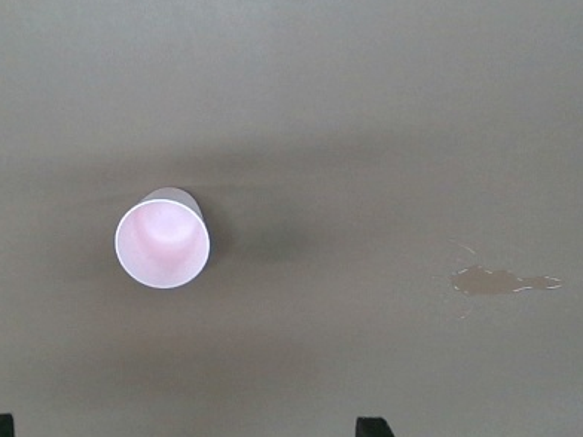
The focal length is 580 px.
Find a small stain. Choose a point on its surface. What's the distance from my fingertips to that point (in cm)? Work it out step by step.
Where the fingertips would meet: pixel (188, 429), depth ~ 16.4 cm
Small stain: pixel (476, 280), depth ~ 57.0 cm
Forward = object depth - fingertip depth = 57.0 - 16.4 = 40.6 cm
Right of the fingertips ~ 26.0 cm
Down from the fingertips ~ 0.6 cm
Total distance = sqrt(forward**2 + right**2 + down**2) = sqrt(40.6**2 + 26.0**2 + 0.6**2) = 48.2 cm
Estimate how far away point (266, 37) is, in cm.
50.1
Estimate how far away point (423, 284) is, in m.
0.570
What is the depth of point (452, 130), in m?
0.527
